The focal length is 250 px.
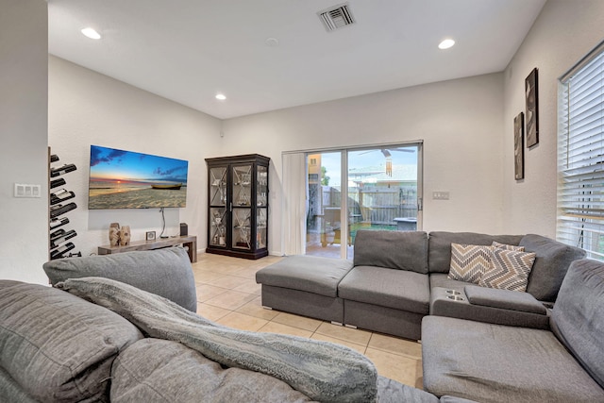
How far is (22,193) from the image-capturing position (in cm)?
205

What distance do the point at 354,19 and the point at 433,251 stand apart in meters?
2.41

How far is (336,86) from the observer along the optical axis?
3.83 meters

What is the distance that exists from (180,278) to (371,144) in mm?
3538

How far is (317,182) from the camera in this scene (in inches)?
183

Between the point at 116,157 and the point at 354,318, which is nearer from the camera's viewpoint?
the point at 354,318

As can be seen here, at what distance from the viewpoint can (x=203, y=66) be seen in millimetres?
3223

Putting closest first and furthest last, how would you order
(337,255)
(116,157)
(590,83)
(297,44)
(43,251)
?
1. (590,83)
2. (43,251)
3. (297,44)
4. (116,157)
5. (337,255)

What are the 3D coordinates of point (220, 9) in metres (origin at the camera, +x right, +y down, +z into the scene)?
(-0.75, -1.75, 2.26)

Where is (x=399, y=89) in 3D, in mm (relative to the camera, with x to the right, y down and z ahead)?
(1536, -1766, 3891)

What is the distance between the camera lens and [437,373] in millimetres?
1047

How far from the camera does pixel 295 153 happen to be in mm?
4699

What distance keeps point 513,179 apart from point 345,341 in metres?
2.74

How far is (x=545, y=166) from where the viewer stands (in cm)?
221

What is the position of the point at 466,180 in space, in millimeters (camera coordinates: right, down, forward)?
(2362, -298, 3549)

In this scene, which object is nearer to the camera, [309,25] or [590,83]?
[590,83]

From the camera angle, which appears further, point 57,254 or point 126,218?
point 126,218

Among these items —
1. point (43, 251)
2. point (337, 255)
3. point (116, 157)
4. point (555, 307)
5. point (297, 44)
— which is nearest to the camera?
point (555, 307)

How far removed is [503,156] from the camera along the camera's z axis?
3.36 m

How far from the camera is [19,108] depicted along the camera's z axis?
2047 mm

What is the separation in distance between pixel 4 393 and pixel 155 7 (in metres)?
2.82

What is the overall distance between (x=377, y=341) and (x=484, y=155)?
301cm

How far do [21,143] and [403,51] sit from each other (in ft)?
12.7
